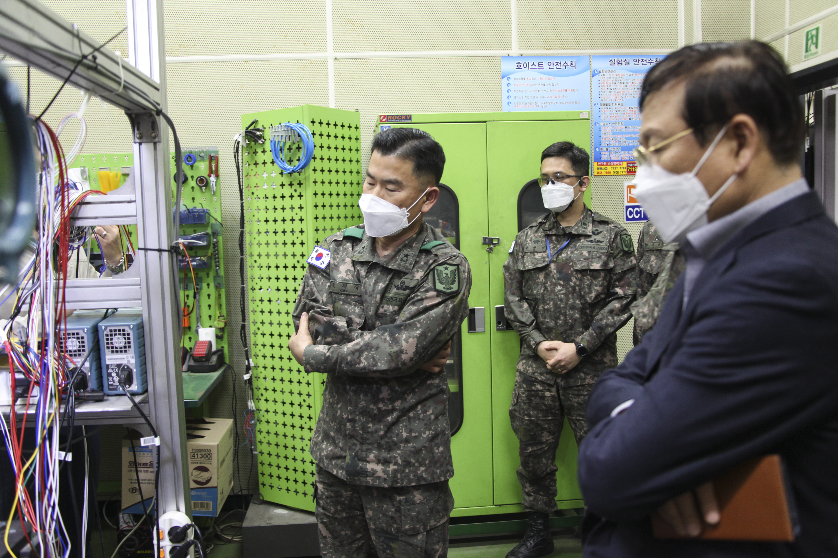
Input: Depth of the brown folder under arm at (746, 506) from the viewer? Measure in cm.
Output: 70.5
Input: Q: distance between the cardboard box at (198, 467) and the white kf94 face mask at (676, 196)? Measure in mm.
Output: 1826
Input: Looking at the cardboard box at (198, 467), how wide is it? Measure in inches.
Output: 13.1
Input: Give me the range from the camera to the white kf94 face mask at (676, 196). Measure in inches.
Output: 31.9
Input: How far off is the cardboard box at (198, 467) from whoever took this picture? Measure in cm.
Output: 201.6
